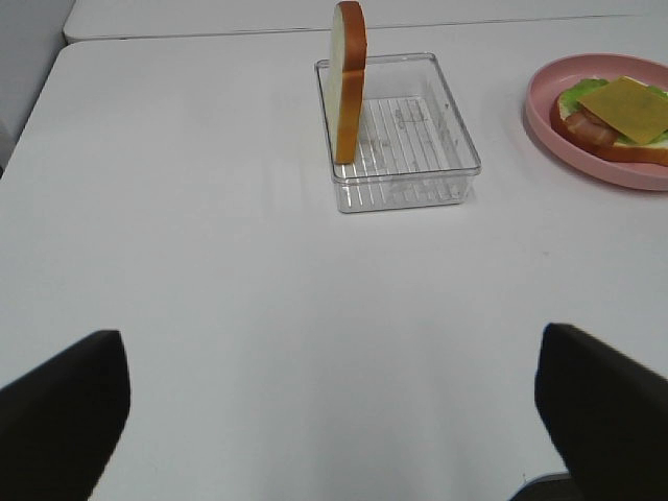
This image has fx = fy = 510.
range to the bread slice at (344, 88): 0.461 meters
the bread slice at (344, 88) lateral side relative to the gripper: right
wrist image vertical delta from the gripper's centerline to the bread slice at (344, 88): 0.026 meters up
